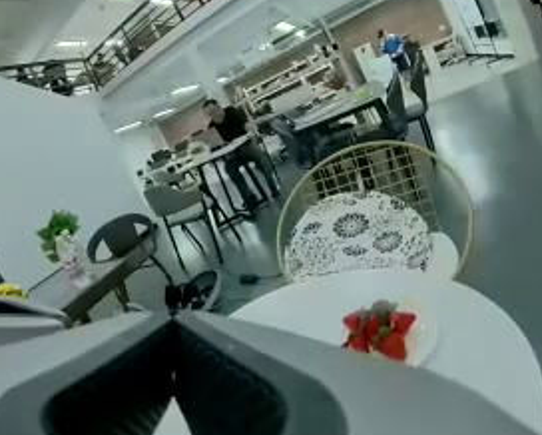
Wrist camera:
<question>Along the viewing direction, how far away is the surface at (339, 268)?</question>
<answer>Its depth is about 87.3 cm.</answer>
<question>I want to know how far the surface at (429, 316) is from the camera.</question>
<answer>Close to 38.9 cm.</answer>
<question>Does the camera see the surface at (226, 220) from a shorter distance than the surface at (331, 288)? (yes/no)</question>
<answer>no</answer>
<question>How far does the surface at (427, 264) lie from the point of view of this shot?</question>
<answer>75.3 cm from the camera.</answer>
<question>Please estimate how far the surface at (331, 288) lies from the surface at (50, 166).</question>
<answer>~340.5 cm</answer>
<question>in the picture how much farther away the surface at (50, 166) is than the surface at (234, 262)</question>
<answer>The surface at (50, 166) is farther by 38.1 cm.</answer>
